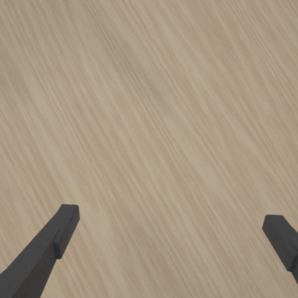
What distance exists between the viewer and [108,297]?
157 mm

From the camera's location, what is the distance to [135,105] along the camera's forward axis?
0.17 metres

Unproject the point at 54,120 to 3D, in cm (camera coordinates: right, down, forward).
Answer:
(-6.8, -2.0, 16.8)

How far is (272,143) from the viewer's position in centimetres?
16.2

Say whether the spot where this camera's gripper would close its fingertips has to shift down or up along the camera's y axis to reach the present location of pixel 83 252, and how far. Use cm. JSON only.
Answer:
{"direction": "down", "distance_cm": 4.0}

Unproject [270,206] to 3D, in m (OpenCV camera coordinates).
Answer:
(0.083, 0.040, 0.159)

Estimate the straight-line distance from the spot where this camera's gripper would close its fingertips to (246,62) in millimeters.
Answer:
126

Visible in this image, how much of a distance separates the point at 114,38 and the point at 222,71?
0.08 m

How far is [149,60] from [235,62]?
0.06m

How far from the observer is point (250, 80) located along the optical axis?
0.545 feet

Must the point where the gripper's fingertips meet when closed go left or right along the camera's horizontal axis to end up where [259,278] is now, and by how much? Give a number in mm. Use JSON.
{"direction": "right", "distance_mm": 63}

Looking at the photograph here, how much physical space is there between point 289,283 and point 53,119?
0.20 metres

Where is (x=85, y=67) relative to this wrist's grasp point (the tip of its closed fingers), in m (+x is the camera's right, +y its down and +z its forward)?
(-0.057, -0.092, 0.061)

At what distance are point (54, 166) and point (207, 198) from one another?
11.0cm

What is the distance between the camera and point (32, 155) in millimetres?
166

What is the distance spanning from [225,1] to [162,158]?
125mm

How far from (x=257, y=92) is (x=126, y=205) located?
4.85 inches

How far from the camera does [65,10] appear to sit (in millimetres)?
174

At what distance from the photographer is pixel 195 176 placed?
0.16 meters

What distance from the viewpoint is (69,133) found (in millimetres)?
167

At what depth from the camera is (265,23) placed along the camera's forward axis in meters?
0.17

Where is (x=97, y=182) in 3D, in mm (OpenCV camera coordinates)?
(-36, 24, 163)
